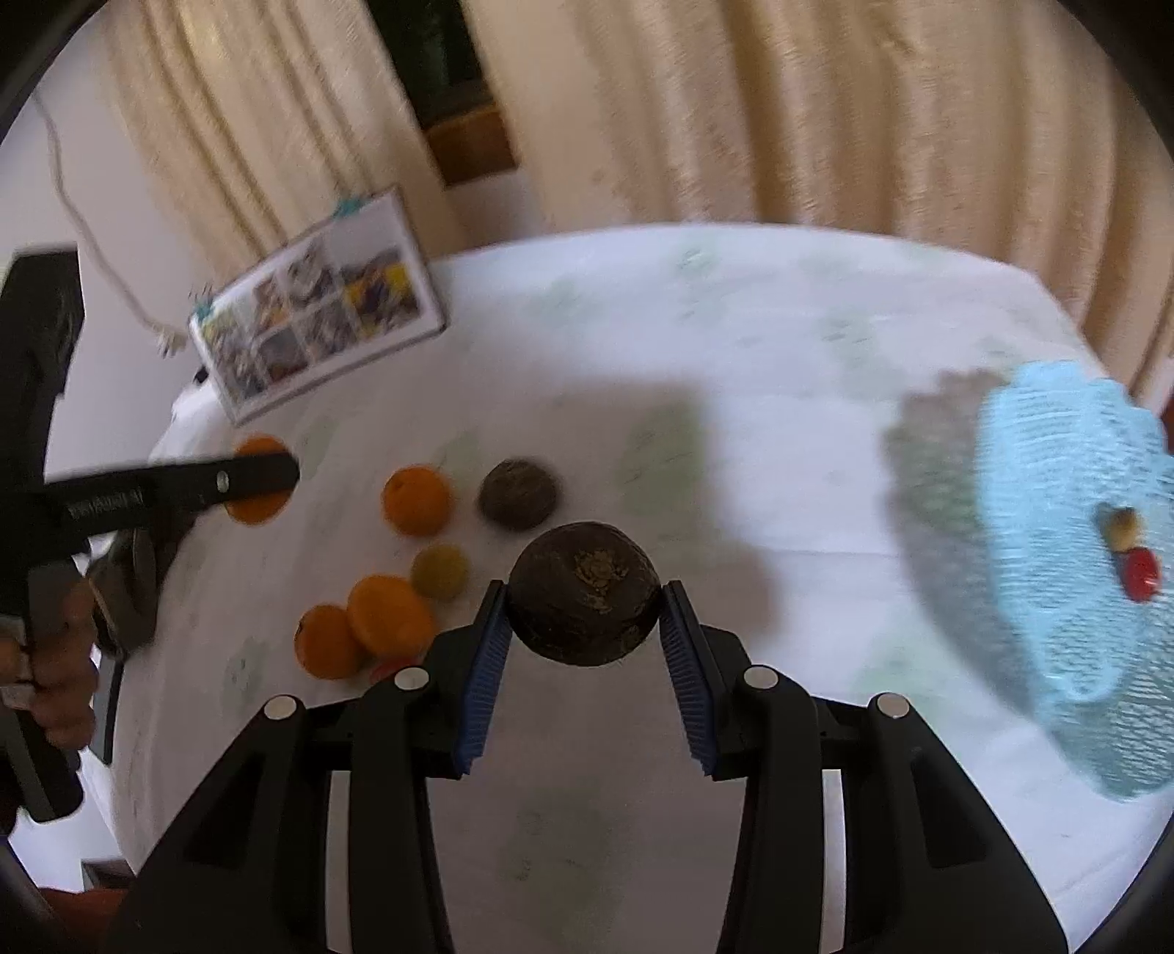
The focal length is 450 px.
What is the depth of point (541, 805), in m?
0.141
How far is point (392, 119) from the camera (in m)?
0.454
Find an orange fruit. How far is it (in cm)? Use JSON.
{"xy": [417, 498], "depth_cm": 21.9}
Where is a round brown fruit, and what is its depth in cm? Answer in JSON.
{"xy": [585, 591], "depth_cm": 11.2}
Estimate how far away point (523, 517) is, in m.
0.213
